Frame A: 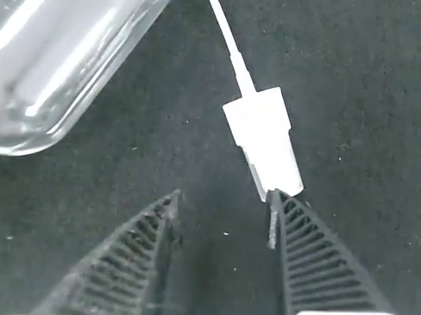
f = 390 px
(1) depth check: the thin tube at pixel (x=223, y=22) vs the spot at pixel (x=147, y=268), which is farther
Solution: the thin tube at pixel (x=223, y=22)
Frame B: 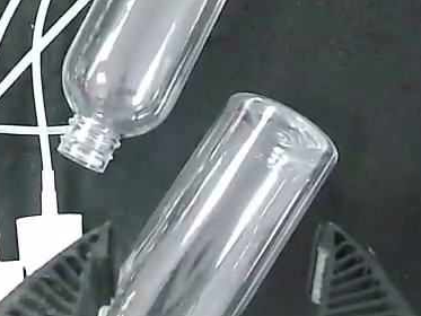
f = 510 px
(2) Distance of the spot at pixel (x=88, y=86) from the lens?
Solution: 17.1 centimeters
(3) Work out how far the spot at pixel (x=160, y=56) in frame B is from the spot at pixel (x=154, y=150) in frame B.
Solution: 3.7 centimeters
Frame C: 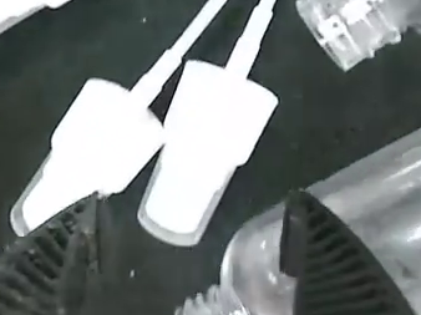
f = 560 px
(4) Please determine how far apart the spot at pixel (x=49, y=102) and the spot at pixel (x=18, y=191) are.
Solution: 2.6 centimeters
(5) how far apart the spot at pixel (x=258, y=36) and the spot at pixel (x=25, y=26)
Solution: 5.6 centimeters
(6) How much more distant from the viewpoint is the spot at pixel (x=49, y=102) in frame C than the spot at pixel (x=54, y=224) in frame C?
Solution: 2.4 centimeters
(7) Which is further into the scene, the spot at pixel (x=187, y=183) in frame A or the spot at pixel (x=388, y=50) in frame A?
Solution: the spot at pixel (x=388, y=50) in frame A
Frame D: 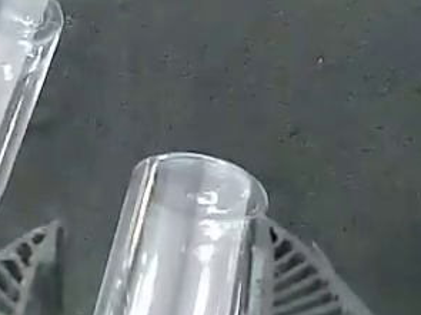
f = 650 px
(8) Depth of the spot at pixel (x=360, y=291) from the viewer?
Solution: 19.6 centimeters
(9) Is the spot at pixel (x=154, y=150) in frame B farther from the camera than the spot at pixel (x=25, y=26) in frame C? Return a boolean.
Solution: true
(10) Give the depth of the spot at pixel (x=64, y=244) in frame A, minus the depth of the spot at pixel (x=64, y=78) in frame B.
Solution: -4.1 centimeters
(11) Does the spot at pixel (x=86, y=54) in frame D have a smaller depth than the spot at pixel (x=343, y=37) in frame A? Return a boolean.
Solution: false
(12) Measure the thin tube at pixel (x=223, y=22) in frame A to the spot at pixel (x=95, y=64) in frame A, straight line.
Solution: 6.0 centimeters
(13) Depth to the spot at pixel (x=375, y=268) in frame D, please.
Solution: 20.0 centimeters
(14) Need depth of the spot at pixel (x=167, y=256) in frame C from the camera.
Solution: 15.6 centimeters
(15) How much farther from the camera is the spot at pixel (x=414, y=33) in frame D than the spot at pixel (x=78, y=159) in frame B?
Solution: 6.9 centimeters
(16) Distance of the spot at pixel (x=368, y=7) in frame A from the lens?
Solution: 17.5 centimeters
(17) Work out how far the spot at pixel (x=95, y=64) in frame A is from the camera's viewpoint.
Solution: 12.1 centimeters
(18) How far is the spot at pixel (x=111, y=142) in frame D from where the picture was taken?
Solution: 22.3 centimeters
